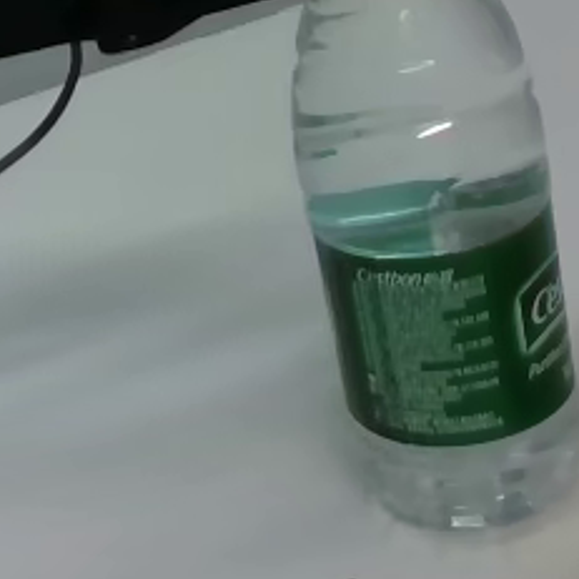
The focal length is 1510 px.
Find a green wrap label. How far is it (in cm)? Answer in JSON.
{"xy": [452, 342], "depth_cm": 36.7}
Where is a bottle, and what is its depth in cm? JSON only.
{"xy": [417, 124], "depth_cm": 35.3}
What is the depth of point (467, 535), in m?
0.40
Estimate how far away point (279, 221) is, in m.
0.58
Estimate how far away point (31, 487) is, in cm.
45.9
